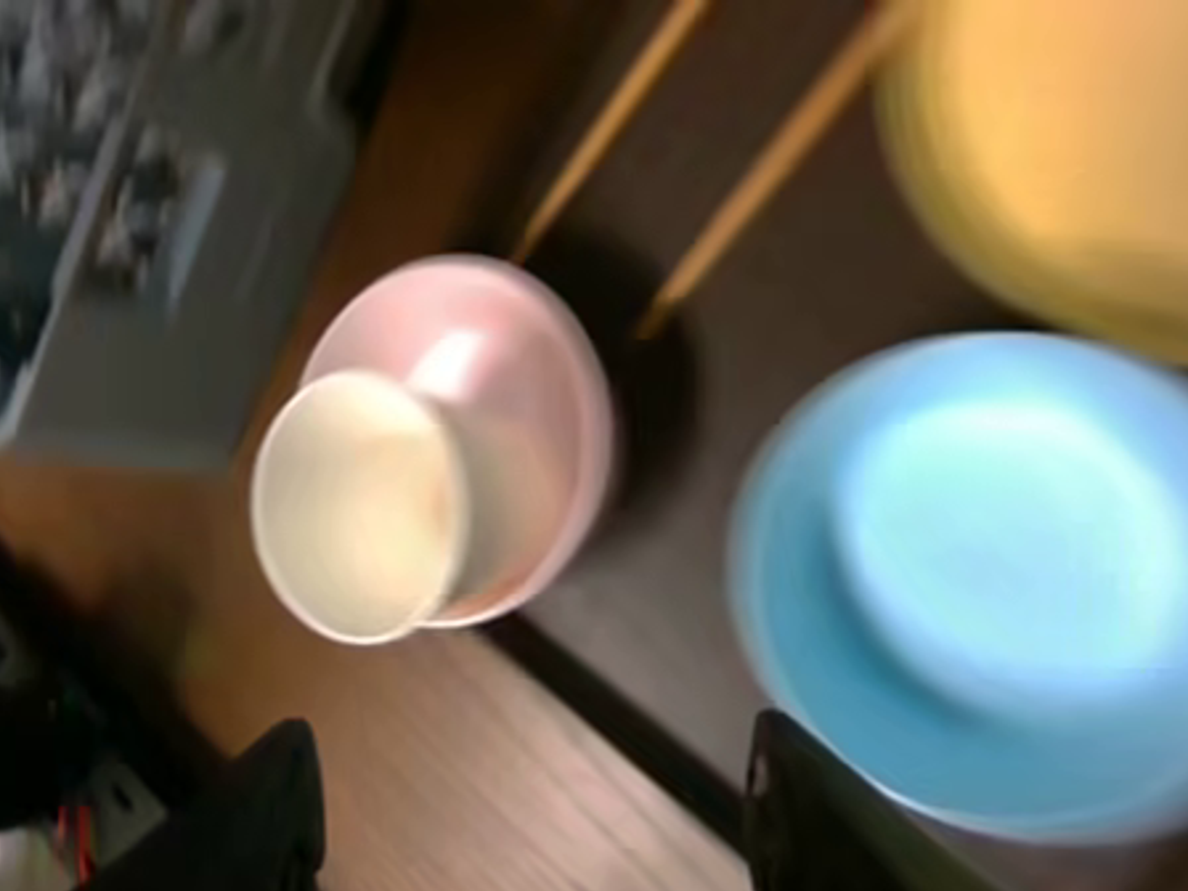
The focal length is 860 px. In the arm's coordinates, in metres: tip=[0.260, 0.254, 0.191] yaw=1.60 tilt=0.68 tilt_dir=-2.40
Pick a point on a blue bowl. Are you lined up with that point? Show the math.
Blue bowl: at (1040, 568)
Going straight down, the gripper lands at: (789, 637)
Error right in the picture ~ 0.062 m
Error up in the picture ~ 0.019 m
Picture right, in the arm's axes = (cos(yaw), sin(yaw)) = (cos(1.60), sin(1.60)) = (-0.029, 1.000)
Picture up, in the arm's axes = (-sin(yaw), cos(yaw)) = (-1.000, -0.029)
Move = error right * picture right + error up * picture up = 0.062 * (-0.029, 1.000) + 0.019 * (-1.000, -0.029) = (-0.021, 0.061) m
Goal = tip + move = (0.260, 0.254) + (-0.021, 0.061) = (0.239, 0.315) m
Length of the move = sqrt((-0.021)**2 + 0.061**2) = 0.065 m
Lined up (within 0.02 m)? 0.065 >= 0.02, so no
